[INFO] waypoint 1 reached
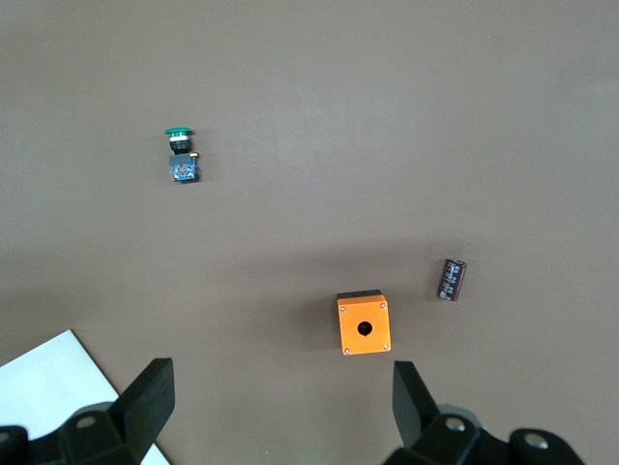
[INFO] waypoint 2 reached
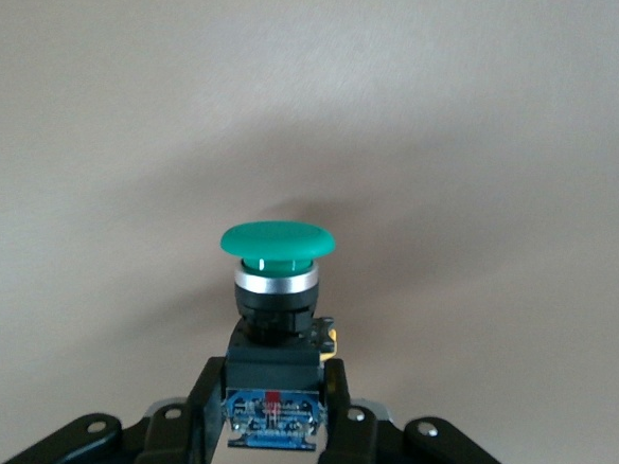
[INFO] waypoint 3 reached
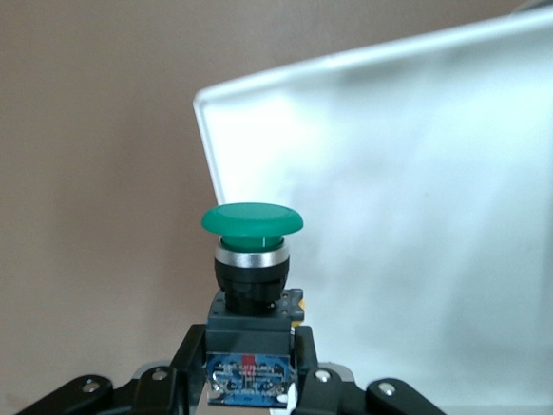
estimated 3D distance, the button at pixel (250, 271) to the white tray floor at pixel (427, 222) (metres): 0.16
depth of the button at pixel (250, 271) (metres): 0.14
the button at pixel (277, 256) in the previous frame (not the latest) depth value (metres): 0.14
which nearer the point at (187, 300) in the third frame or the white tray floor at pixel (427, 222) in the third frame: white tray floor at pixel (427, 222) in the third frame
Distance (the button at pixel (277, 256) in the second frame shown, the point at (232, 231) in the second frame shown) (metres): 0.02
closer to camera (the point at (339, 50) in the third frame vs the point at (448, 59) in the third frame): point at (448, 59) in the third frame
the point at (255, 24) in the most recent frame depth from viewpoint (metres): 0.28
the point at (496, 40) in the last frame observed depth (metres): 0.22
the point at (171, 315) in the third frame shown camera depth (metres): 0.37
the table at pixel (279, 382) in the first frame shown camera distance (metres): 0.63
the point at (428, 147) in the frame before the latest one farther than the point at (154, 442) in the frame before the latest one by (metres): 0.11
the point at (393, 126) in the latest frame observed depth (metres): 0.24
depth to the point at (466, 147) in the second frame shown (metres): 0.21
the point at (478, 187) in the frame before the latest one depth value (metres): 0.22
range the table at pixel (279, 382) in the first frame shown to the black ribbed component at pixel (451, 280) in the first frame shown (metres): 0.33
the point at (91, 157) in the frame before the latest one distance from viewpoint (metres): 0.22
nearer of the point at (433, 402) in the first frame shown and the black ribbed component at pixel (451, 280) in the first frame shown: point at (433, 402) in the first frame shown
